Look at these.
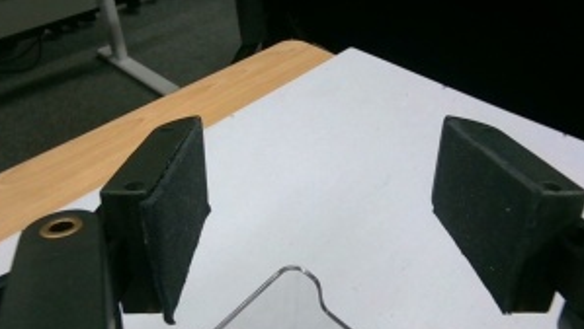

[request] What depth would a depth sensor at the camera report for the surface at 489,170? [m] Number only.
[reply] 0.090
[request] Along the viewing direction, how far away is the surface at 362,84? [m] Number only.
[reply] 0.464
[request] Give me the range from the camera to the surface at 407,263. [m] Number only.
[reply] 0.293
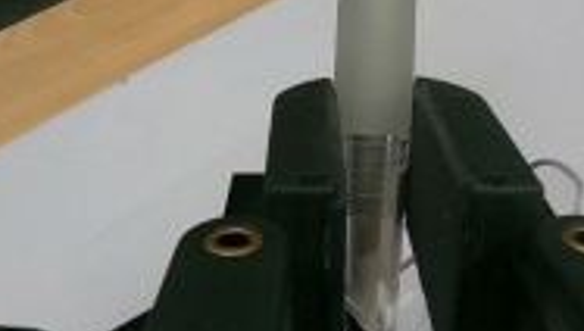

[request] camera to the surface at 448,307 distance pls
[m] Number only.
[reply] 0.085
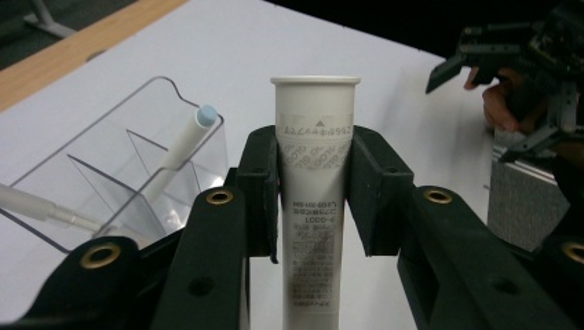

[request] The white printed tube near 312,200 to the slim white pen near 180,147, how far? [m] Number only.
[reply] 0.121
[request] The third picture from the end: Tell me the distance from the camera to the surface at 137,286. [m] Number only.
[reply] 0.078
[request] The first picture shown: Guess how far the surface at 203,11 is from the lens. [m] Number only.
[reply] 2.220
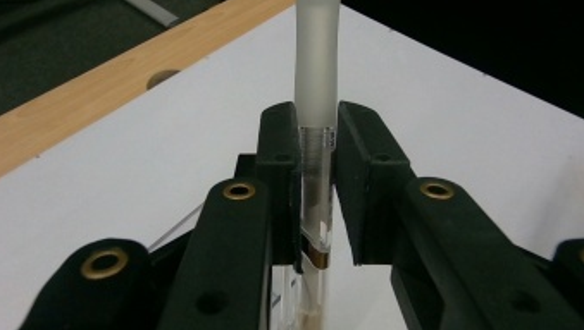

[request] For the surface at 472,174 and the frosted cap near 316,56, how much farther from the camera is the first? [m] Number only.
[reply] 0.244
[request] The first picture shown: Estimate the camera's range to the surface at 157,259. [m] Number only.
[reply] 0.076
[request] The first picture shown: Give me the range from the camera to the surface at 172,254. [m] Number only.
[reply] 0.084
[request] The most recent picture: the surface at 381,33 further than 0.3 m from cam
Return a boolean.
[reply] true
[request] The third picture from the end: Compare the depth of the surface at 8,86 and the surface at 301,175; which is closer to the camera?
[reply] surface at 301,175
